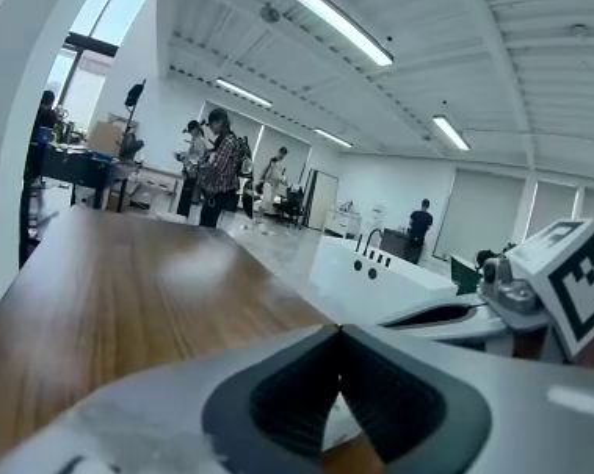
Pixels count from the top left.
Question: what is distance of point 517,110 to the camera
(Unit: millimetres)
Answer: 1726 millimetres

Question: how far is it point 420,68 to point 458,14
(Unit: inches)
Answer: 37.7 inches

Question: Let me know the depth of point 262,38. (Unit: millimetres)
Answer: 2560 millimetres

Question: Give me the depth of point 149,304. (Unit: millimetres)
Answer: 399 millimetres

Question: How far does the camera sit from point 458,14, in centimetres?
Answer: 118.3 centimetres

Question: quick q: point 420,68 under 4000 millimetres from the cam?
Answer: yep

